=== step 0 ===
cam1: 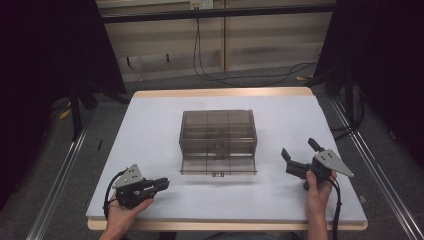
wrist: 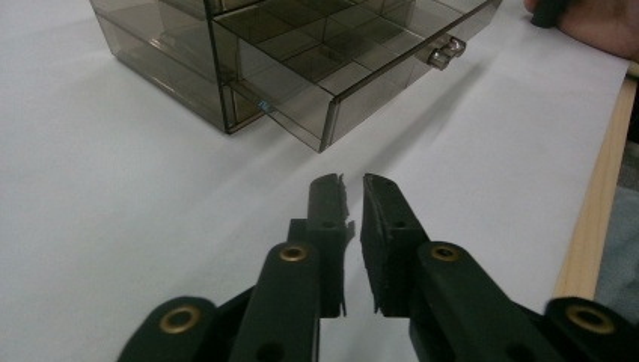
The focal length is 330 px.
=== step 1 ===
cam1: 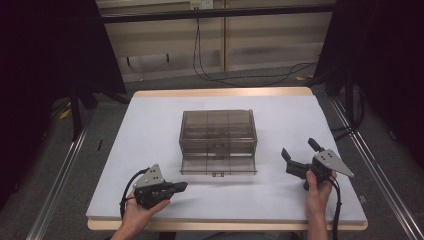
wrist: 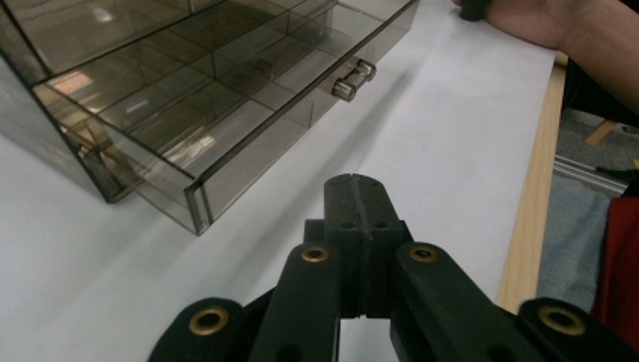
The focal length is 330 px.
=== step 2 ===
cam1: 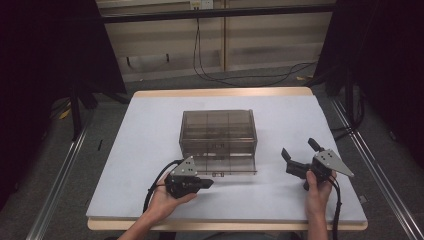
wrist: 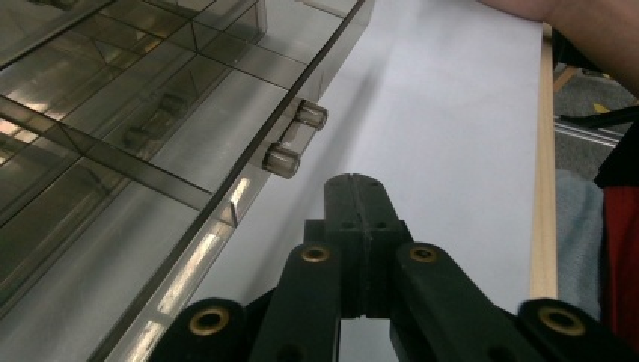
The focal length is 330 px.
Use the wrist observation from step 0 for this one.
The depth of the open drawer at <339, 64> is 26.8 centimetres.
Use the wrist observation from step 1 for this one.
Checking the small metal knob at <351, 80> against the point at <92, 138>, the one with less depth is the point at <92, 138>.
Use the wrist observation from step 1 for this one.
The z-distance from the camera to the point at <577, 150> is 123.3 centimetres.
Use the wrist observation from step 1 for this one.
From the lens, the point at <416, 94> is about 25.9 centimetres away.
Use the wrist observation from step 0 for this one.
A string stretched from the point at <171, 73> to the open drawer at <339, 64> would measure 12.9 centimetres.
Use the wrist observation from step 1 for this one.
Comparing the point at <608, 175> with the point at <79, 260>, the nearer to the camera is the point at <79, 260>.
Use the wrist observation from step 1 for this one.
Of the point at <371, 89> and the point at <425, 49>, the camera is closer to the point at <371, 89>.
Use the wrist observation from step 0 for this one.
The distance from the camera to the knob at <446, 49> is 20.4 centimetres.
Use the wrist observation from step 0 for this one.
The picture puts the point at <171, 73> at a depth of 21.2 centimetres.
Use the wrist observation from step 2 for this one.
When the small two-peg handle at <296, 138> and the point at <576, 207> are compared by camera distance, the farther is the point at <576, 207>.
